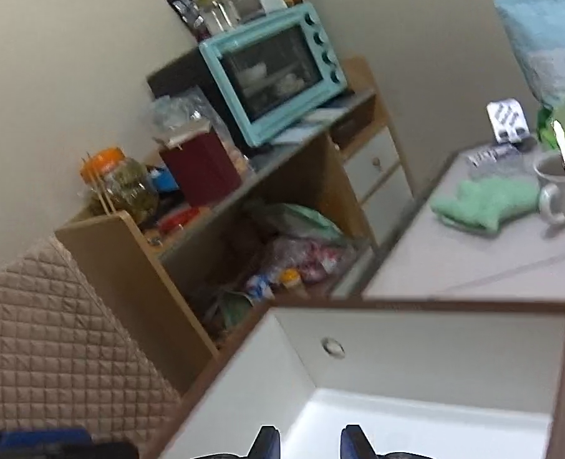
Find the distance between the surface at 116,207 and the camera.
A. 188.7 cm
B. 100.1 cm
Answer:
B
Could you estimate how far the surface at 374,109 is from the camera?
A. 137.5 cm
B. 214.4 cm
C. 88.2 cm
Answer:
A
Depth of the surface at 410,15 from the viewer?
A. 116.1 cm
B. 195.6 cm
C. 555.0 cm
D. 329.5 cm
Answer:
A
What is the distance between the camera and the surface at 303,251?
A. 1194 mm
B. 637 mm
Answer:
A
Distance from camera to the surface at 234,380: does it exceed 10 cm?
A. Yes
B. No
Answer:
A
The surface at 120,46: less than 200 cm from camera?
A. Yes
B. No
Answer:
A
